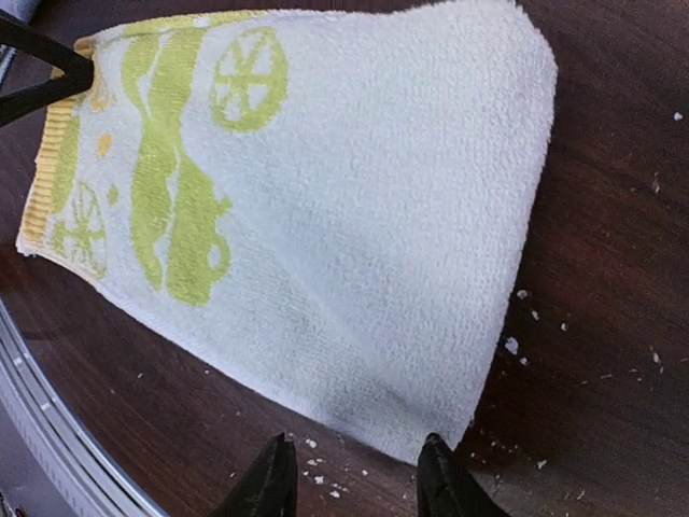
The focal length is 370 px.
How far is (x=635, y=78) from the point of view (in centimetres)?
7.9

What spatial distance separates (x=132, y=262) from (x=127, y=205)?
0.079 ft

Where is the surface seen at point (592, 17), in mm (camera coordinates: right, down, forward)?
(78, -77, 82)

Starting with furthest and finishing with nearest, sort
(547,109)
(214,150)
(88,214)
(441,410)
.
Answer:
(88,214)
(214,150)
(441,410)
(547,109)

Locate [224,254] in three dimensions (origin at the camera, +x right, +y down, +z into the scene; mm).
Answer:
(-41, -1, 115)

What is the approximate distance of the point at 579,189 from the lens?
0.292 feet

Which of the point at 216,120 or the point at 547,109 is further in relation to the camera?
the point at 216,120

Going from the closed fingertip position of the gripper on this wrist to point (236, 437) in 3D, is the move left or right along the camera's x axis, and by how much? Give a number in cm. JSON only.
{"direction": "left", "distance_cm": 4.8}

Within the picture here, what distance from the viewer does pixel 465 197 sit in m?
0.081

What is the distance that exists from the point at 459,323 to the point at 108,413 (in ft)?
0.648

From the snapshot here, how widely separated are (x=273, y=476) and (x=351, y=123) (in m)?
0.090

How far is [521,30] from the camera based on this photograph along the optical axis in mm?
68

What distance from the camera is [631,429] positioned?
3.31 inches

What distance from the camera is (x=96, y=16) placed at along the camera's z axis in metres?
0.162

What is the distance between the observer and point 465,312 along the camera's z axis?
0.085m

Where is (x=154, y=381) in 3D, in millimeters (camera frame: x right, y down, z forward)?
(-91, 58, 146)

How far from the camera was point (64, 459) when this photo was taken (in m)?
0.195

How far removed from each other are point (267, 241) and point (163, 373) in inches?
3.51

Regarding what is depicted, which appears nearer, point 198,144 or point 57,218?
point 198,144

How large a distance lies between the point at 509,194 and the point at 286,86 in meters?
0.068

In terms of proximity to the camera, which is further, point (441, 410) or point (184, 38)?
point (184, 38)

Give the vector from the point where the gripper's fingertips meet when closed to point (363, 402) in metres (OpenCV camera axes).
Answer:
(0.002, -0.012, 0.009)

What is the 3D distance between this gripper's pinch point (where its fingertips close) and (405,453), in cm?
1.8

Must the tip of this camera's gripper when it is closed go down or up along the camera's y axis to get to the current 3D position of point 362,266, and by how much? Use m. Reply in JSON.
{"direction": "up", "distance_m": 0.052}

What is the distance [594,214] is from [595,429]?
6.7 cm

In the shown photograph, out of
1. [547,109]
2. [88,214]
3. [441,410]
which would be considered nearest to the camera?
[547,109]

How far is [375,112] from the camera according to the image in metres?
0.087
